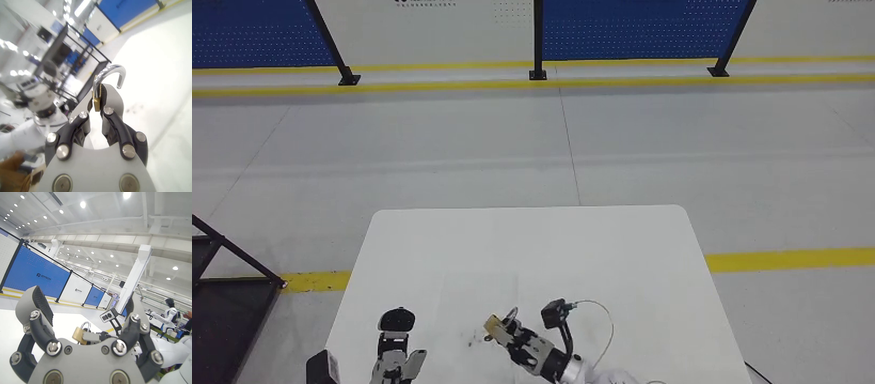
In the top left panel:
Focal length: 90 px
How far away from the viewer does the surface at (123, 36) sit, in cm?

244.5 centimeters from the camera.

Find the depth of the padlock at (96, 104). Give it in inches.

About 4.3 inches.

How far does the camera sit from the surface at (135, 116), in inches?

It's about 9.8 inches away.

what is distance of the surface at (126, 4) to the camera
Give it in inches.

Close to 74.3 inches.

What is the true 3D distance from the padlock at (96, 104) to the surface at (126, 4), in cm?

Just about 295.5 centimeters.

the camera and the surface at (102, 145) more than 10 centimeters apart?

Yes.

